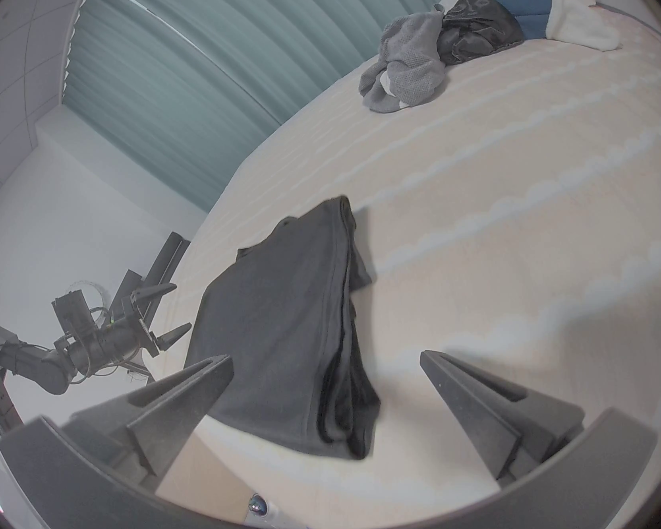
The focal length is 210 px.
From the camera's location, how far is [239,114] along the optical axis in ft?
4.376

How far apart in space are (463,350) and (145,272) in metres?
2.905

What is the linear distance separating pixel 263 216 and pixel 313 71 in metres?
1.378

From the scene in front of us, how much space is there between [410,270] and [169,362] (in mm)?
534

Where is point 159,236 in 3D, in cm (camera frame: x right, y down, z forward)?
(-215.0, -32.9, 208.0)

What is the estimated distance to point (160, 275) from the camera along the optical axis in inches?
71.51

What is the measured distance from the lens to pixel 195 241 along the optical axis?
0.889 metres

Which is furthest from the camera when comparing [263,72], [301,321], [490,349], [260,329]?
[263,72]

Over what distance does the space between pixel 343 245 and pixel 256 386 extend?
139 mm

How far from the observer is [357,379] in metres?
0.123

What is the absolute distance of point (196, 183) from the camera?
1994mm

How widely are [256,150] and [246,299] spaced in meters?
1.346

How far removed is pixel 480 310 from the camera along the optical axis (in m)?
0.100

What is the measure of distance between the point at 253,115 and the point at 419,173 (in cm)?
175.2

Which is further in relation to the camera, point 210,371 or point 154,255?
point 154,255

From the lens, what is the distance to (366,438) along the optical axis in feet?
0.331

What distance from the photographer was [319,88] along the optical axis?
116.2 cm

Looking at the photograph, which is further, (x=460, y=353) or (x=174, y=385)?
(x=460, y=353)

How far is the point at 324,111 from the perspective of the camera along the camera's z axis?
0.582 meters

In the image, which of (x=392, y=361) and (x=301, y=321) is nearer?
(x=392, y=361)

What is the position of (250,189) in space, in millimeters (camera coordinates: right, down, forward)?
(-254, -239, 605)

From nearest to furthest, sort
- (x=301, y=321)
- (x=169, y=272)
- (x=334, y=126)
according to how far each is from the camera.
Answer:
(x=301, y=321)
(x=334, y=126)
(x=169, y=272)

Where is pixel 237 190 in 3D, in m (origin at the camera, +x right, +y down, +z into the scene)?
(-0.385, -0.306, 0.776)
